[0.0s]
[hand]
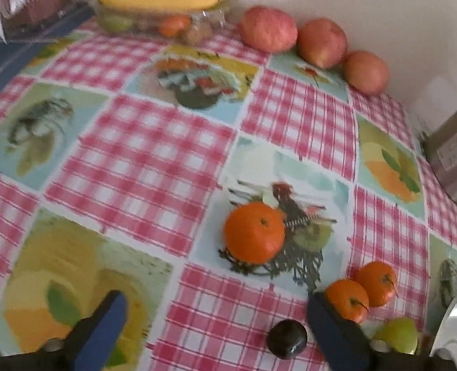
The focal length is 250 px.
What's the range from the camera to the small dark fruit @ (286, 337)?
0.131 meters.
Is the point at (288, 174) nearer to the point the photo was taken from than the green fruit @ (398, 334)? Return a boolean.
False
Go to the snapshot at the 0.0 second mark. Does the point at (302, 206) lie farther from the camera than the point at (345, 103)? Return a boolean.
False
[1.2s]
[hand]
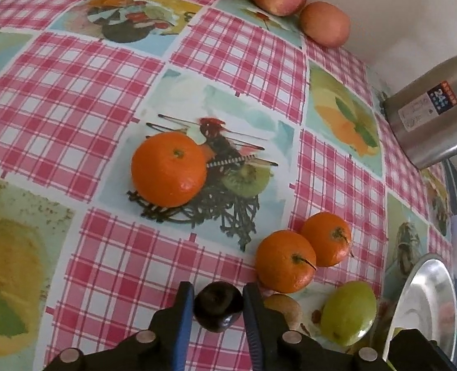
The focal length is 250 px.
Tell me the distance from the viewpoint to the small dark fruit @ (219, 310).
0.110 meters.
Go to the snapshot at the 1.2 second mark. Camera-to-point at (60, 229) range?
0.112 meters.
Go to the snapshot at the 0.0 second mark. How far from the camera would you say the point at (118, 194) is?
0.174 meters.
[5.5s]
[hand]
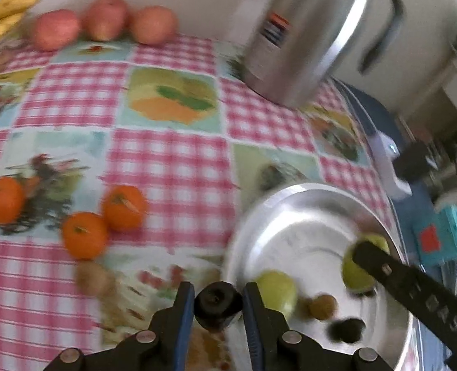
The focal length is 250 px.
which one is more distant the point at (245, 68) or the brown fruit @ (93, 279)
The point at (245, 68).
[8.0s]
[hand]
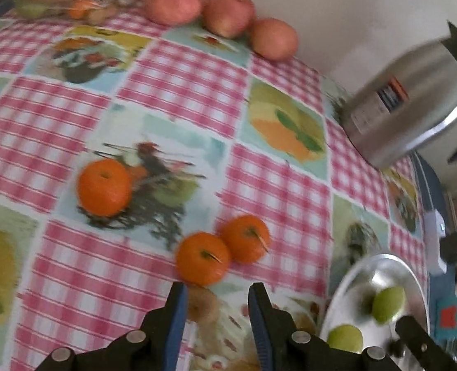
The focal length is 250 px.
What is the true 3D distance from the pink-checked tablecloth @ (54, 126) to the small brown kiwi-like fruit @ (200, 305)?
0.191 meters.
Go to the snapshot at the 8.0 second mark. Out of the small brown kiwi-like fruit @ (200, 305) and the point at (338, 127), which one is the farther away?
The point at (338, 127).
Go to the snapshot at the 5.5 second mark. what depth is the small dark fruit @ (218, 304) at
0.110 meters.
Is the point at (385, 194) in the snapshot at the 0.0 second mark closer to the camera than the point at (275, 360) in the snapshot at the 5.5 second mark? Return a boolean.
False
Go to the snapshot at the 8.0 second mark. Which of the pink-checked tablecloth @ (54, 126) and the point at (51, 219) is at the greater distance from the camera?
The pink-checked tablecloth @ (54, 126).
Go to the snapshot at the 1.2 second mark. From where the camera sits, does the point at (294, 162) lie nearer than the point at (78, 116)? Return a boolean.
False
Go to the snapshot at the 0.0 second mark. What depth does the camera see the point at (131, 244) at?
0.158 meters.
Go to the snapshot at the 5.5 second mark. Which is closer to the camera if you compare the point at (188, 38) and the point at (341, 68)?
The point at (188, 38).
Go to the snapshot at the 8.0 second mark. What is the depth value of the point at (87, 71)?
0.215 meters.
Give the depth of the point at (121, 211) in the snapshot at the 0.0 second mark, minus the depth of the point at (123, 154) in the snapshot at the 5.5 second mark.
-0.058 meters.
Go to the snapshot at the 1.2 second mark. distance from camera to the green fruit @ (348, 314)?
0.132 meters.
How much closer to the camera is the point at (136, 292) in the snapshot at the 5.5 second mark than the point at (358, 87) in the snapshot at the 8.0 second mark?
0.250 meters.
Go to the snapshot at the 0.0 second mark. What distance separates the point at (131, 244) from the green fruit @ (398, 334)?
0.210 meters.
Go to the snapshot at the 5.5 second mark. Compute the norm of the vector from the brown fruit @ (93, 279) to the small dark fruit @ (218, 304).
0.095 meters.
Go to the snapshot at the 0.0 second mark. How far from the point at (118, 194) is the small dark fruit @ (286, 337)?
0.152 meters.
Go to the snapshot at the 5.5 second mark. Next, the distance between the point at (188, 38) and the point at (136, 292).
0.399 meters.
